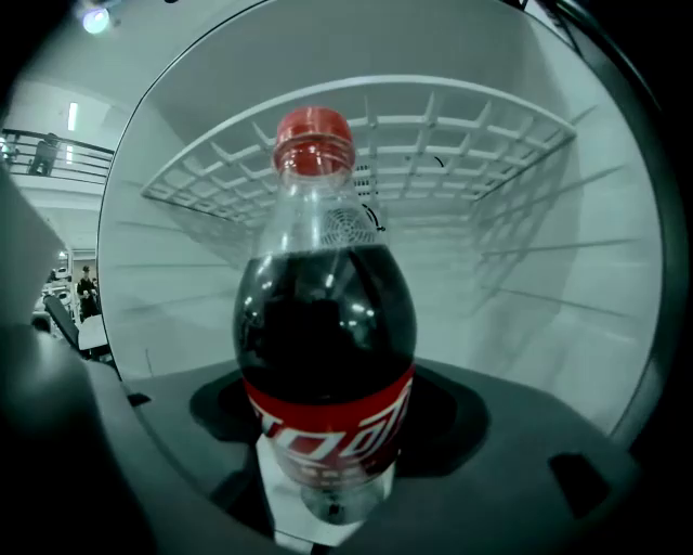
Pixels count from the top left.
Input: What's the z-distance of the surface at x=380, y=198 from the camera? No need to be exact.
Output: Approx. 0.19 m.
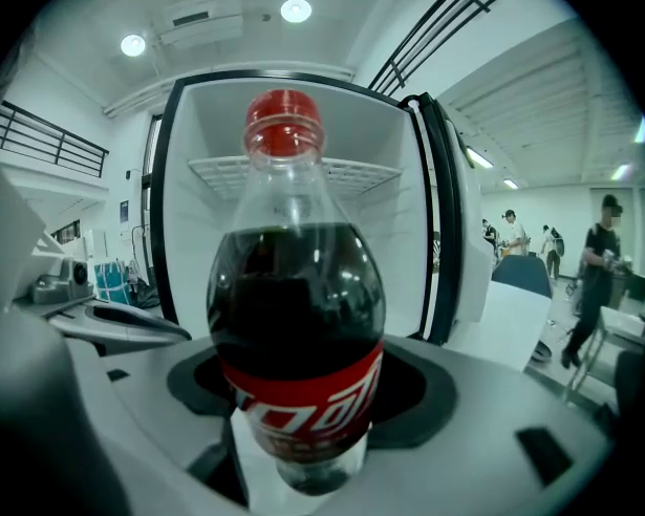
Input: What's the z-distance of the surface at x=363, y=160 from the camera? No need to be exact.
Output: Approx. 0.36 m.
